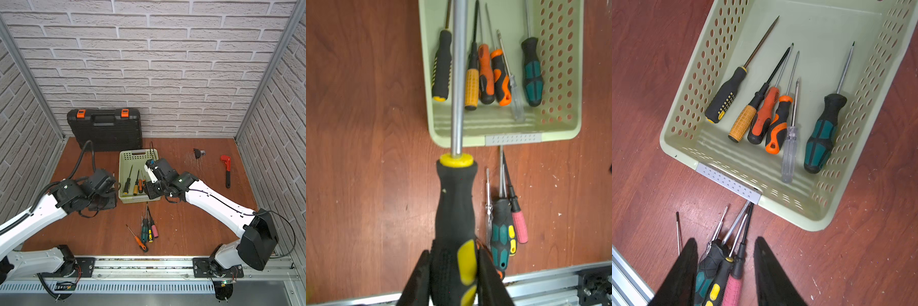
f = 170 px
(1) From the viewpoint of this shot, is the spot at pixel 857,99 under 35 cm away? (Y/N)
Solution: Y.
(2) How much distance separates the camera from the spot at pixel 672,160?
Solution: 28.5 cm, roughly.
(3) From this vantage point, how far off is the bin at 692,87?
Solution: The camera is 22.3 cm from the bin at 692,87.
(4) I'd like the distance from the camera to the spot at pixel 628,232.
Solution: That's 27.7 cm.
(5) Quick check: how far is the bin at 692,87 from the spot at pixel 715,160?
Solution: Around 10.5 cm, point to point.
(6) What's the depth of the spot at pixel 715,160 in this frame?
Solution: Somewhere near 25.1 cm.
(7) Tell me the distance from the camera to the spot at pixel 656,239.
Solution: I'd say 27.2 cm.
